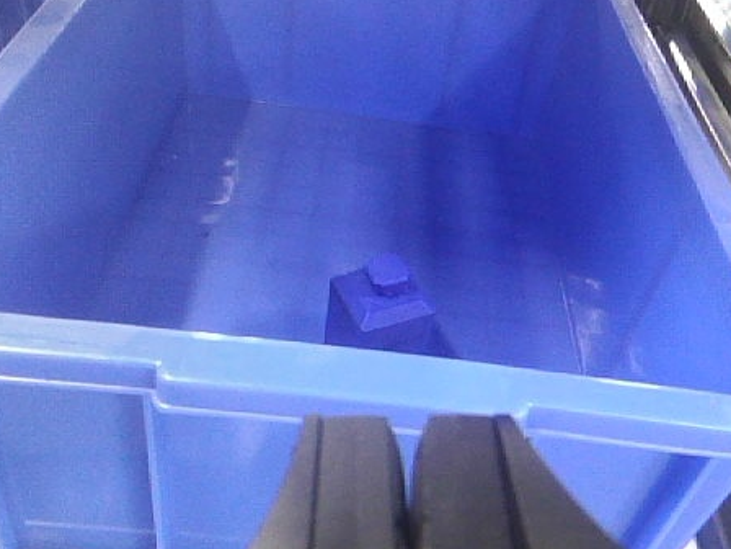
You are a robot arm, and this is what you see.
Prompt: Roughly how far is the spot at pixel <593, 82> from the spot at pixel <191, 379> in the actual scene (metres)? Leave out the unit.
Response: 0.407

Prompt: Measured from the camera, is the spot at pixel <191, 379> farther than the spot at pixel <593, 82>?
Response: no

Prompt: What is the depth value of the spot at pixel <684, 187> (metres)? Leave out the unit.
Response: 0.397

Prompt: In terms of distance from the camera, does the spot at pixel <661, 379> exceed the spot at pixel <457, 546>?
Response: yes

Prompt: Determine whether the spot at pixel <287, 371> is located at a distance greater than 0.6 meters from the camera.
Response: no

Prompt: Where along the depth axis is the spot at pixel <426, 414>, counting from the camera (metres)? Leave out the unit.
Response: 0.261

